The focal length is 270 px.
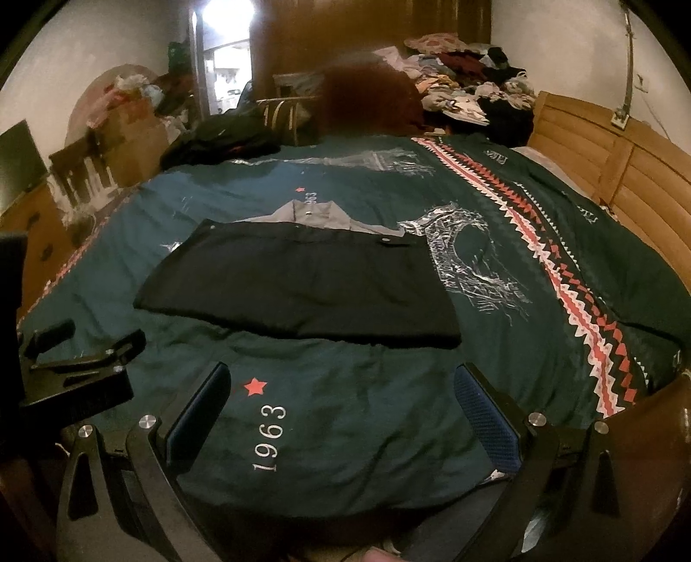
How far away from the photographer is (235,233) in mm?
513

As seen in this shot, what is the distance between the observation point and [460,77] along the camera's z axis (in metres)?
1.17

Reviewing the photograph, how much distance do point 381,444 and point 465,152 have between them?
1212mm

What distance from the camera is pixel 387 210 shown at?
0.62 metres

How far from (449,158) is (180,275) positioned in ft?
3.44

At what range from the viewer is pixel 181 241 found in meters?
0.52

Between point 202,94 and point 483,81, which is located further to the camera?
point 202,94

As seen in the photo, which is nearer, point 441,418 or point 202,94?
point 441,418

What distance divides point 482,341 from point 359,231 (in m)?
0.32

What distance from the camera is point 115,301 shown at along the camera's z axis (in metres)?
0.37

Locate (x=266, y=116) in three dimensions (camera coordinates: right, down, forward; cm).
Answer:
(-35.9, -80.3, 101.9)

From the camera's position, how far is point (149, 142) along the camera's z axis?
1228mm

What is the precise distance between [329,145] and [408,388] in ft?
3.63

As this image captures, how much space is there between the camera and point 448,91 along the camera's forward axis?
4.027 ft

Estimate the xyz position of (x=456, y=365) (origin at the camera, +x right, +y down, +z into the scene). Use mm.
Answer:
(152, 104, 324)

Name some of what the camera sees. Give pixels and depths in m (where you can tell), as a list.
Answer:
- red star [255, 386]: 0.302 m
- bedspread [367, 432]: 0.265 m
- red-white zigzag band [557, 279]
- wooden headboard [604, 164]

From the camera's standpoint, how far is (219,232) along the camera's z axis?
0.51 meters

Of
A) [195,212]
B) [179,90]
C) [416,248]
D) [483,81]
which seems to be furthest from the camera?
[179,90]
